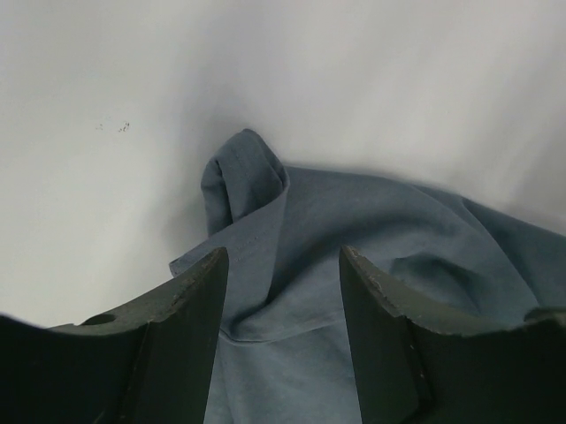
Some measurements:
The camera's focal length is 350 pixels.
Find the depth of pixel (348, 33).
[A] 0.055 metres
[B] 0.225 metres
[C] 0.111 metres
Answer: B
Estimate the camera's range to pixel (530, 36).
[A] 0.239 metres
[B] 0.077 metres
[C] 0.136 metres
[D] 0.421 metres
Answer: A
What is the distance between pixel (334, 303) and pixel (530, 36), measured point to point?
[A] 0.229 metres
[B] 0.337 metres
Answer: A
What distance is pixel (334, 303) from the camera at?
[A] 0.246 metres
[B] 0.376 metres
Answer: A
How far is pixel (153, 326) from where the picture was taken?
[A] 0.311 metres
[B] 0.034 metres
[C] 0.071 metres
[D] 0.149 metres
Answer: C
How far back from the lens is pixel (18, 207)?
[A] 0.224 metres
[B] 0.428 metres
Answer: A
